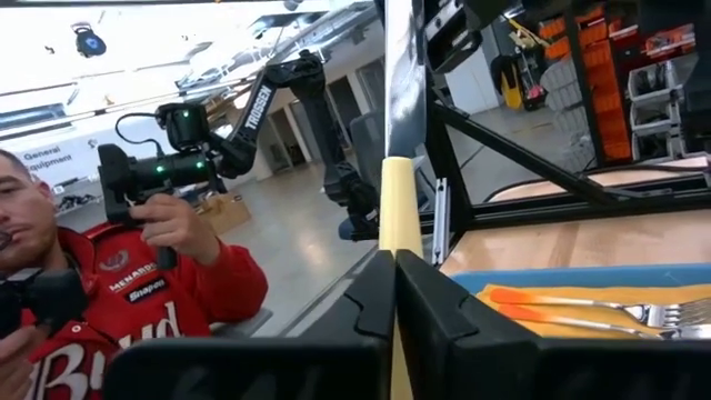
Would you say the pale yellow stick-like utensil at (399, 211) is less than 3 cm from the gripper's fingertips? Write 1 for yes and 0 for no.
1

